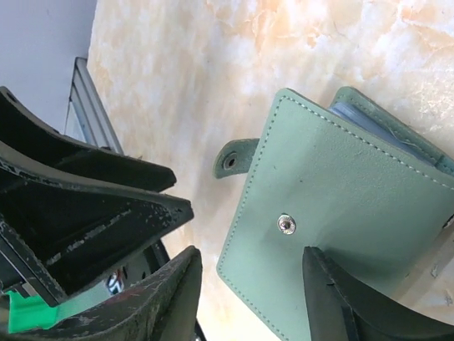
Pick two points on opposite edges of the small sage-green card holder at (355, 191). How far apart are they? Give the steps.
True span ≈ 11.0 cm
Edge pixels: (241, 299), (392, 117)
Apparent span = √((392 − 241)² + (299 − 117)²) = 236 px
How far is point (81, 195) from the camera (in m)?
0.18
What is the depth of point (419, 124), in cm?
14.1
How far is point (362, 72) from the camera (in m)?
0.16
